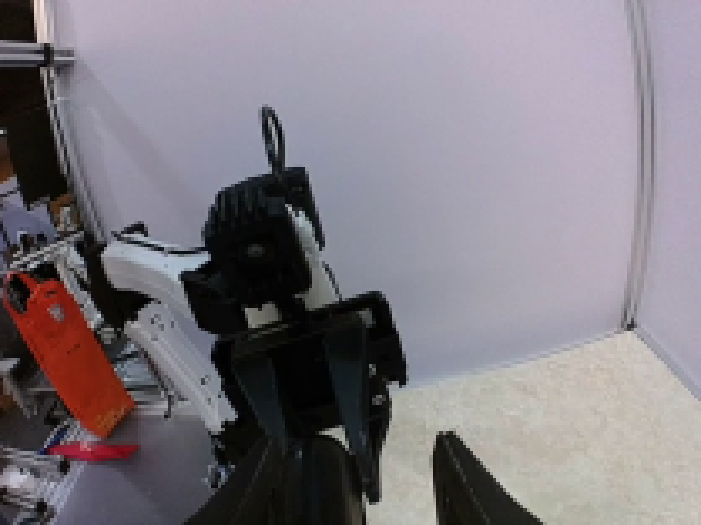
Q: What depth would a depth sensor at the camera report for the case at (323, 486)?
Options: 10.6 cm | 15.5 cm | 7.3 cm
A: 10.6 cm
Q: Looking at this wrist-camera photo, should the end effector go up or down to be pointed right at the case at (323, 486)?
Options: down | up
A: down
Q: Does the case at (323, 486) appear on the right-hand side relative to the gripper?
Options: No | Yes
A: No
